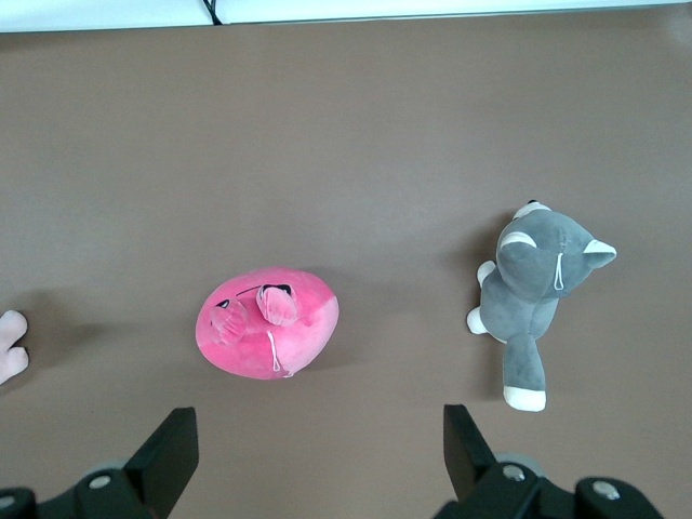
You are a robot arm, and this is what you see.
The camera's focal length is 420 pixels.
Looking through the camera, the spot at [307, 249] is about 64.1 centimetres away.
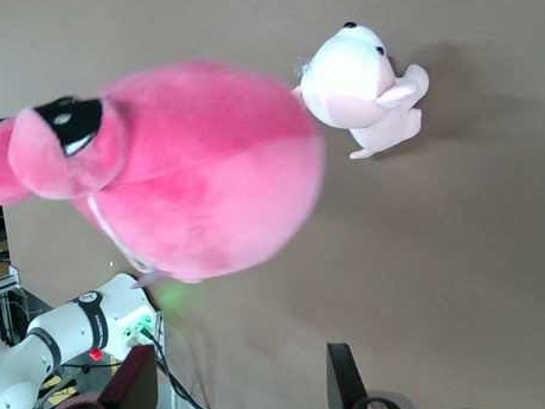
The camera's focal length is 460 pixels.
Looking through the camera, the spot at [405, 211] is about 65.2 centimetres away.
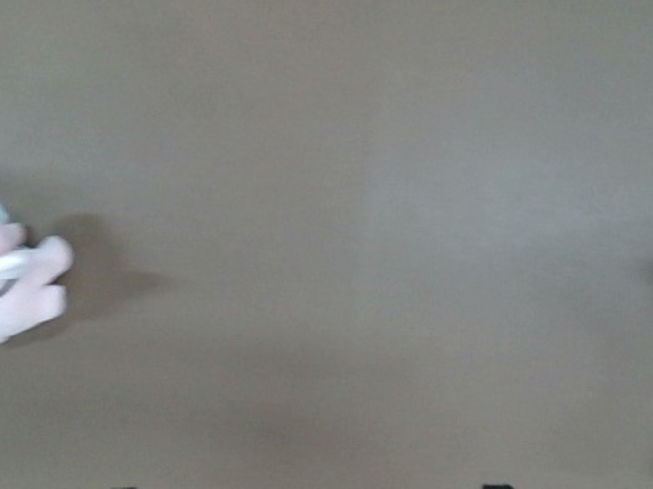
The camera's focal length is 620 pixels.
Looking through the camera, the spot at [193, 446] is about 69.7 centimetres away.
